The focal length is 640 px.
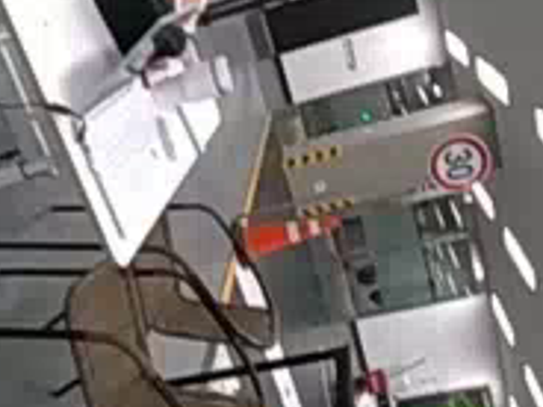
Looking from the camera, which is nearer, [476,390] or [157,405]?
[157,405]

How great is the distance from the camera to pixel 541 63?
5.623 metres

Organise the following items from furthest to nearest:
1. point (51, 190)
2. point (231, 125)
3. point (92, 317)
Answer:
point (231, 125)
point (51, 190)
point (92, 317)

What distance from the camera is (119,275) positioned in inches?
69.90

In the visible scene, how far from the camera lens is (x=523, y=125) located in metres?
6.634

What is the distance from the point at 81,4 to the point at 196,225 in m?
3.109

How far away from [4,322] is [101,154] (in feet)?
3.258

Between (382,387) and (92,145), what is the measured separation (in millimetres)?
1418

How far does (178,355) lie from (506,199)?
6023 mm

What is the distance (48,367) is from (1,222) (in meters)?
0.505

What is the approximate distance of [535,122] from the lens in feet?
20.222

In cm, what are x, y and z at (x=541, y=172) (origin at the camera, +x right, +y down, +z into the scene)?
(259.9, -29.2, 639.9)

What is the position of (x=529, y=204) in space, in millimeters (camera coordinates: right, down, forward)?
(2800, 26, 7185)

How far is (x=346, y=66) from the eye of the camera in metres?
9.871

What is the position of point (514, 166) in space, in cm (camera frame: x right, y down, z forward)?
(270.7, -40.3, 738.6)

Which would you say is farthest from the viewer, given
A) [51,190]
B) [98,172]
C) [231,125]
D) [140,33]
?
[231,125]

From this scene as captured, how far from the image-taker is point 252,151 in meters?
7.250

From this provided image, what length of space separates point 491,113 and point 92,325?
24.024 ft

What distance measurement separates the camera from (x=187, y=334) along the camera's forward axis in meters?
1.990

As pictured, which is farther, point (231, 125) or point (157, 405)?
point (231, 125)

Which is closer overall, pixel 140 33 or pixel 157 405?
pixel 140 33

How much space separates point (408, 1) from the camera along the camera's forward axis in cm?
944.9

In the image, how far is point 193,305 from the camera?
2.189 metres
